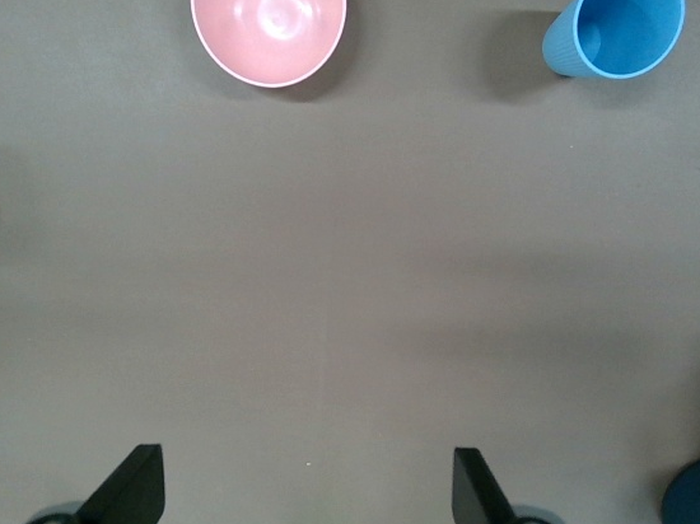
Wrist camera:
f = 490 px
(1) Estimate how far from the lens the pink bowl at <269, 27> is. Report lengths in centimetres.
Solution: 47.5cm
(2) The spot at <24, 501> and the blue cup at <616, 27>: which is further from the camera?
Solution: the spot at <24, 501>
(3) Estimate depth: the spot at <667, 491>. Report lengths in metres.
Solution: 0.603m
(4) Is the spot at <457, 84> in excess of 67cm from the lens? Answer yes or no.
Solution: no
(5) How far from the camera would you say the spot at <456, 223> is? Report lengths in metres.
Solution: 0.529m
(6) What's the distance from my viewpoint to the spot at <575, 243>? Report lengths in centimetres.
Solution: 53.2cm
